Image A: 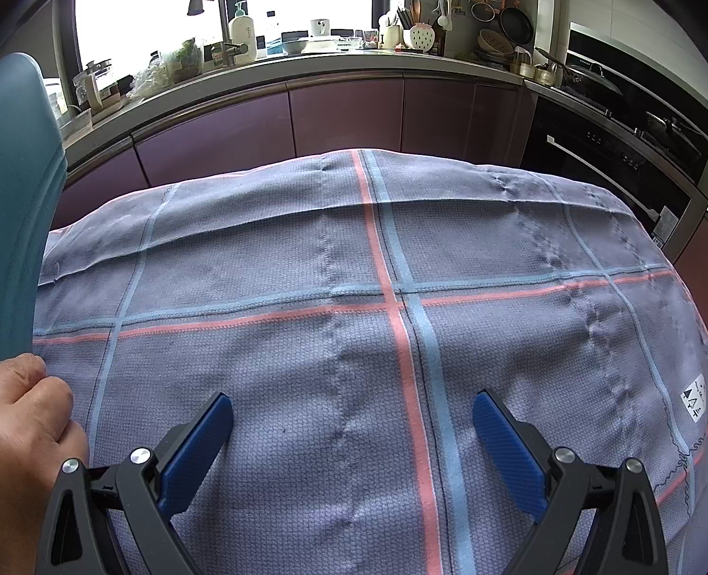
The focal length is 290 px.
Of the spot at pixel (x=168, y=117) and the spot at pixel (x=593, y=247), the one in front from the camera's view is the spot at pixel (x=593, y=247).
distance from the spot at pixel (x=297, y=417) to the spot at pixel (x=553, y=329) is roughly 13.3 cm
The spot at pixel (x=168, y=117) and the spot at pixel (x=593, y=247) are 67.0 cm apart.
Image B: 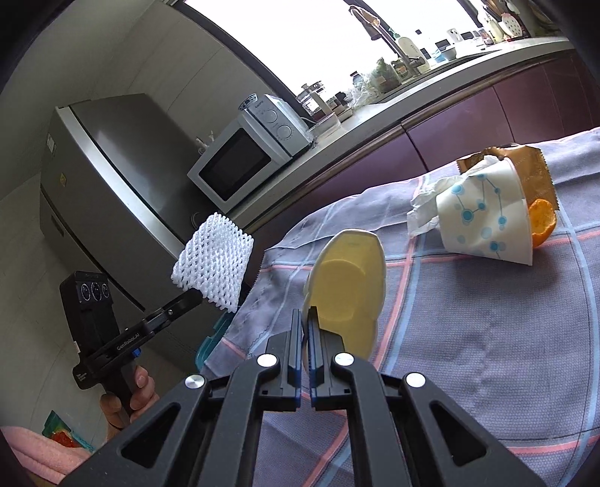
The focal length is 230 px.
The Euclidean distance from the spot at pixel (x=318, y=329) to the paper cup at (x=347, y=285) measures 3.3 cm.
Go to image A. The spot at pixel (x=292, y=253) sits 16.3 cm from the camera.
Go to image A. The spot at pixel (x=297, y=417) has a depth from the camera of 10.3 cm.
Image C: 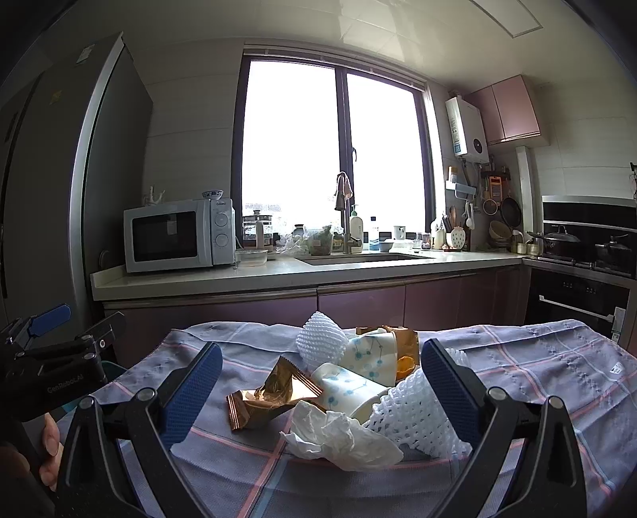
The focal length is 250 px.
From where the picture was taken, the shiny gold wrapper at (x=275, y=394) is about 25.6 cm away.
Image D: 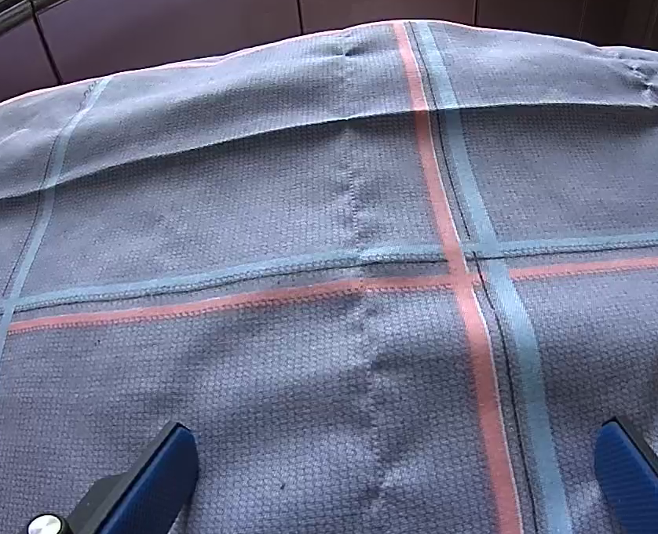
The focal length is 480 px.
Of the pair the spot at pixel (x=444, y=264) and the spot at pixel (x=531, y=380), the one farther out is the spot at pixel (x=444, y=264).
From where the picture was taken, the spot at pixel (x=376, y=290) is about 13.6 cm away.
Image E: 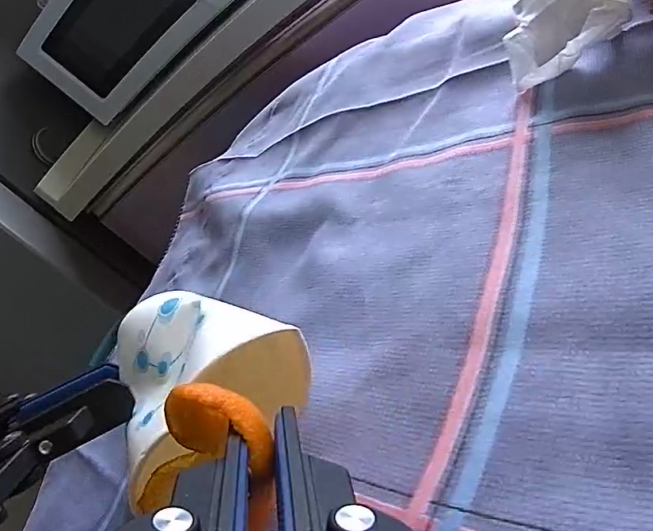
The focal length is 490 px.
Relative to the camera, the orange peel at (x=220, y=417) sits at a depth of 10.7 cm.
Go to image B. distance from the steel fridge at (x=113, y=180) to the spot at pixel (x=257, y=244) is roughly 58.7 cm
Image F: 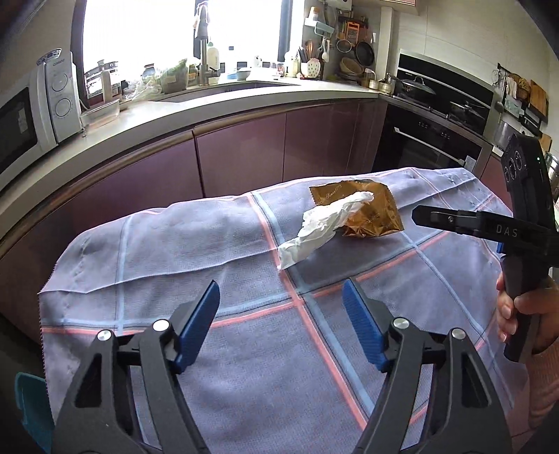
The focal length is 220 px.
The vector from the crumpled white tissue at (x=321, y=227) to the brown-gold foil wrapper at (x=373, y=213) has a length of 9.1 cm.
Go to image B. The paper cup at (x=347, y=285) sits 12.4 cm from the camera.
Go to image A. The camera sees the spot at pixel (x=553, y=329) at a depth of 12.7 cm.
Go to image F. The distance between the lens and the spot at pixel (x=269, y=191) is 28.9 cm.
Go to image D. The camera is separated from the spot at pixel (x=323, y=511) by 9.9 cm.
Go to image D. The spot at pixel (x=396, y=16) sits 69.5 cm from the camera.
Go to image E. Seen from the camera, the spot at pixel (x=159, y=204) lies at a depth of 70.7 cm.
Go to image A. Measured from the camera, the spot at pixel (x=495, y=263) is 15.8 cm away.
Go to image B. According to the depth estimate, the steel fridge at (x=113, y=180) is 56.8 cm from the camera.
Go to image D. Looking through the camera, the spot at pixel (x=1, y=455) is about 11.7 cm away.
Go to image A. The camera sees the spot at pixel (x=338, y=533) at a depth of 7.4 cm.
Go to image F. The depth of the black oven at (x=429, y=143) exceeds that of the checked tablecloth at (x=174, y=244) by 97.1 cm.
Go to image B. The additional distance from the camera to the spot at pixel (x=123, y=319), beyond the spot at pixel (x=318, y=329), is 95.5 cm.
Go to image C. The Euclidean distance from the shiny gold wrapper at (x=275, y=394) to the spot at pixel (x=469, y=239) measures 186.7 cm.
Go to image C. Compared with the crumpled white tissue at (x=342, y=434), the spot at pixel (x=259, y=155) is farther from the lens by 113.2 cm.
